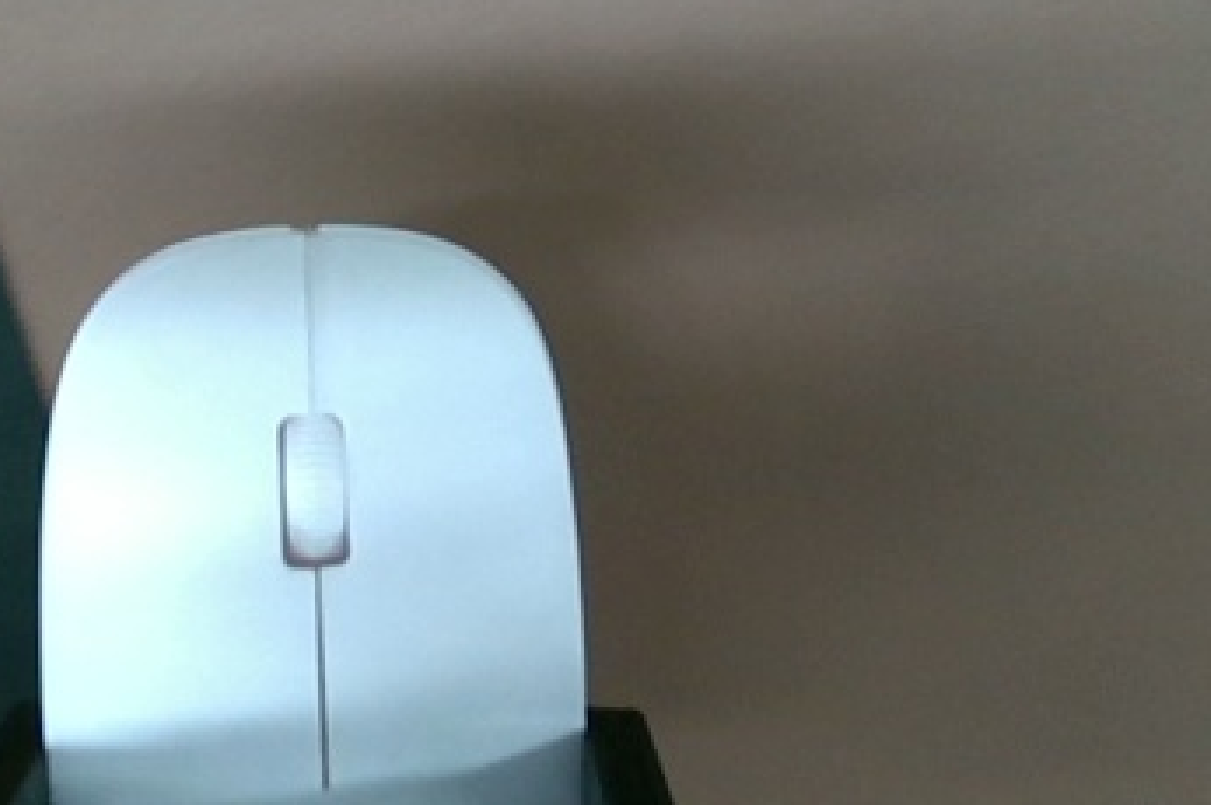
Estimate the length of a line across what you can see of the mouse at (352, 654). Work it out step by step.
Actual size ≈ 5.6 cm
Endpoints: (43, 654), (582, 654)
Apparent size = 582 - 43 = 539 px
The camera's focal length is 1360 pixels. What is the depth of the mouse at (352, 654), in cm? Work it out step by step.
Depth = focal length · actual size / apparent size = 1360 · 5.6 / 539 = 14.1 cm
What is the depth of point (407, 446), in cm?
14.2
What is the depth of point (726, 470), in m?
0.233
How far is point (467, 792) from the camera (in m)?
0.140
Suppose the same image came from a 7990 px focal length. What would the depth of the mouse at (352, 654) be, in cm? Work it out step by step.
Depth = focal length · actual size / apparent size = 7990 · 5.6 / 539 = 83.0 cm
